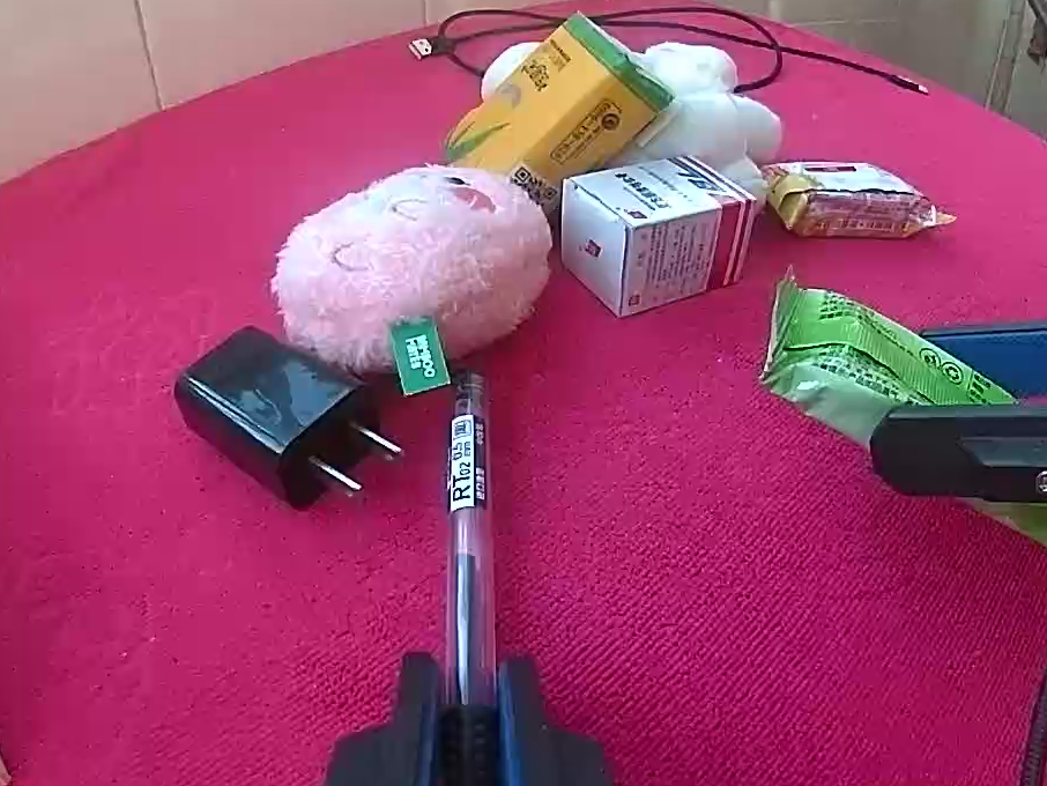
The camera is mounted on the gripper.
Operator: If a sideways scanning beam hits the black charger after the packet at [837, 360], is it travelling toward the left or right?
Robot: left
Operator: Suppose someone exchanges the positions of the packet at [837, 360] and the black charger; where would the packet at [837, 360] sit relative to the black charger in the photo, left or right?
Robot: left
